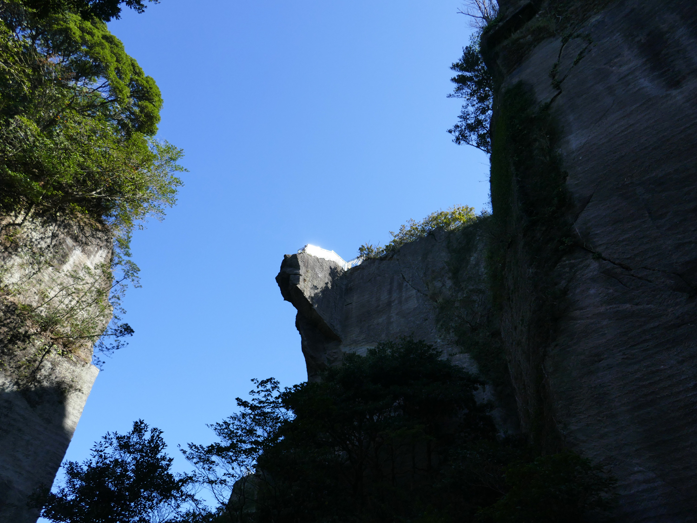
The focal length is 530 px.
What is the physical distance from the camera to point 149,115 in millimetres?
23281

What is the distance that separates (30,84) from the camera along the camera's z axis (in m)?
18.9

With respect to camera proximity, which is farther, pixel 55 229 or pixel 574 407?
pixel 55 229

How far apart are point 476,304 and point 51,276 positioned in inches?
551

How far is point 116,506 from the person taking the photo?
1223cm

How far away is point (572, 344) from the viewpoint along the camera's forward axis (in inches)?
373

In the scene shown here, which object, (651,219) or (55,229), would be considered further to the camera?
(55,229)

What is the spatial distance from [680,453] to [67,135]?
1961 centimetres

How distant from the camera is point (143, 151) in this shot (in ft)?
68.1

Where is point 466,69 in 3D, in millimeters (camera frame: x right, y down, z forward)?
(4862, -7903, 22047)

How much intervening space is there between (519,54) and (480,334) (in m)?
8.39

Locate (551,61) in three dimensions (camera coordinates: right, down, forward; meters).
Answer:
(5.45, -5.37, 14.32)

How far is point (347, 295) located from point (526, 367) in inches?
477

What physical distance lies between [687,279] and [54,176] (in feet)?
58.9

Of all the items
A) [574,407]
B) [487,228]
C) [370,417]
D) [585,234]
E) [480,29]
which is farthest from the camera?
[480,29]

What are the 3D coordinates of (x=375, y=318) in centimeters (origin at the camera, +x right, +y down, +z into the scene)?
(105, 218, 2056)

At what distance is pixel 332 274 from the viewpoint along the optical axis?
74.3 ft

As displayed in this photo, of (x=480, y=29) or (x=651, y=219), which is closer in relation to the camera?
(x=651, y=219)

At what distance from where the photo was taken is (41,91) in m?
18.6

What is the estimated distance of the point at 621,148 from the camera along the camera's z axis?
35.7 ft

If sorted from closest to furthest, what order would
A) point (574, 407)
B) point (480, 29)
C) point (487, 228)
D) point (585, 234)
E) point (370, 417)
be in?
point (574, 407)
point (585, 234)
point (370, 417)
point (487, 228)
point (480, 29)

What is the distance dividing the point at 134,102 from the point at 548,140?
1805 cm

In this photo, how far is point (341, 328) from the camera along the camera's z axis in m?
21.2
